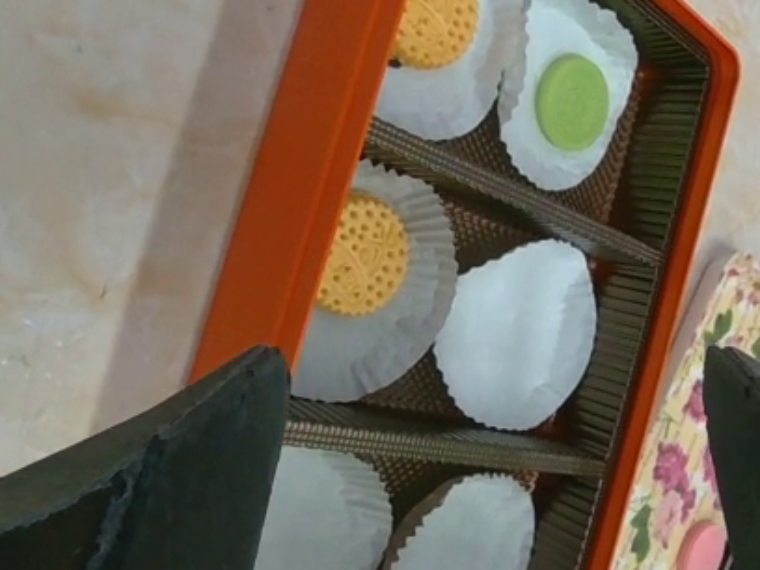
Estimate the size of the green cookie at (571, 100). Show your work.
Physical size ≈ 4.6 cm
Endpoints: (571, 54), (571, 151)
Size in pixels = 151 - 54 = 97 px
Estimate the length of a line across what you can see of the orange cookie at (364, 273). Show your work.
Physical size ≈ 4.5 cm
Endpoints: (352, 315), (386, 203)
Size in pixels = √((386 - 352)² + (315 - 203)²) = 117 px
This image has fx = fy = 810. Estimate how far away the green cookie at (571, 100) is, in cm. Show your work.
Distance = focal length · physical size / size in pixels = 810 · 4.6 / 97 = 38.4 cm
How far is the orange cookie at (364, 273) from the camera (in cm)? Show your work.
Distance = focal length · physical size / size in pixels = 810 · 4.5 / 117 = 31.2 cm
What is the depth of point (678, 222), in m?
0.395
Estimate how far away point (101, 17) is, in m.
0.251
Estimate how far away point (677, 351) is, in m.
0.485
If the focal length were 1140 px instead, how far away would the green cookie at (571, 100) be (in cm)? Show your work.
Distance = focal length · physical size / size in pixels = 1140 · 4.6 / 97 = 54.1 cm
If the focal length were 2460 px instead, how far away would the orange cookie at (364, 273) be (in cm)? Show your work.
Distance = focal length · physical size / size in pixels = 2460 · 4.5 / 117 = 94.6 cm
